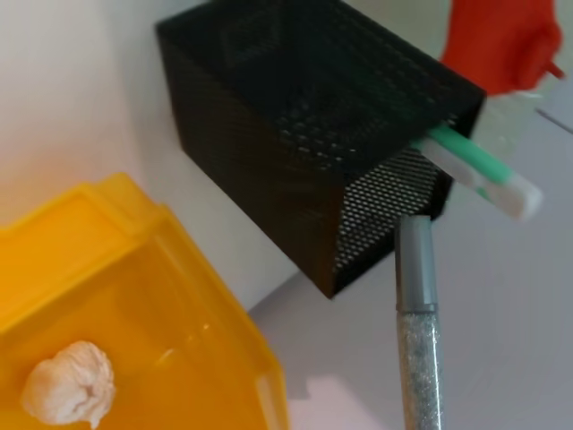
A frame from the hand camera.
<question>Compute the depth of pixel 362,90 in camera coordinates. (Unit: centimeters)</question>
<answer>19.5 centimetres</answer>
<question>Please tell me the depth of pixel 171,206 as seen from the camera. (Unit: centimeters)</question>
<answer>29.4 centimetres</answer>
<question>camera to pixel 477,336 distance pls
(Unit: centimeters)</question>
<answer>43.1 centimetres</answer>
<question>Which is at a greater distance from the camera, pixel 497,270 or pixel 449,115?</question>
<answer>Pixel 497,270</answer>
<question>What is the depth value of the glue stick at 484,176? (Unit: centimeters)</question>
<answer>20.2 centimetres</answer>
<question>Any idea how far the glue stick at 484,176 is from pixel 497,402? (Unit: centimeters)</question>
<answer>26.5 centimetres</answer>
